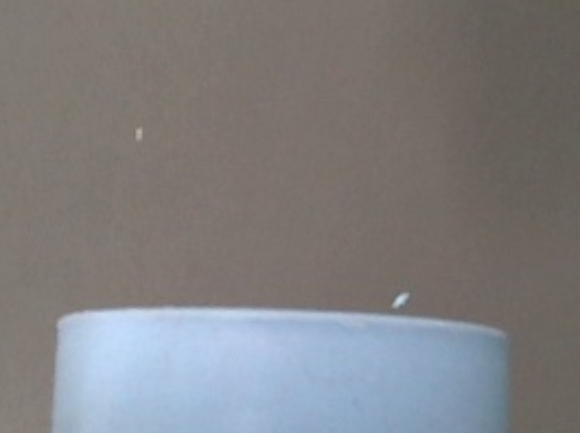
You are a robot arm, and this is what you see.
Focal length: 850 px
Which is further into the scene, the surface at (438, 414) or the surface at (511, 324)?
the surface at (511, 324)
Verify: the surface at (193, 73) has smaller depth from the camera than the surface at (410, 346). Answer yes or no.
no
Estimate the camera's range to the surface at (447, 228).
43.3 cm
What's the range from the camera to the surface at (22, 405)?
43.2 cm
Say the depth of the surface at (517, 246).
43.5 cm
